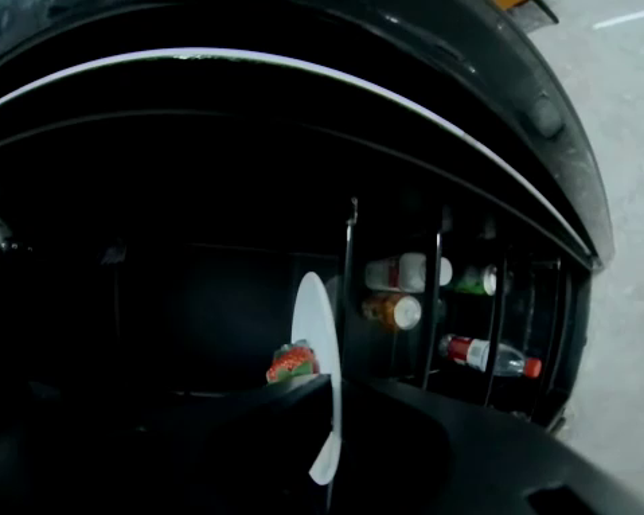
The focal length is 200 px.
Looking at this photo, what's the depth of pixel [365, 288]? 37.8 centimeters
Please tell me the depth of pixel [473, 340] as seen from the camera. 33.1 centimeters
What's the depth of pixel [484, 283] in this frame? 31.5 centimeters
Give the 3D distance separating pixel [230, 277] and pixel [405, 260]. 28.0 centimeters
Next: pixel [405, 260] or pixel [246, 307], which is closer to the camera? pixel [405, 260]
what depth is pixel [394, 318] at 29.1 centimeters
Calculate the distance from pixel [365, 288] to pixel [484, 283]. 23.4 centimeters
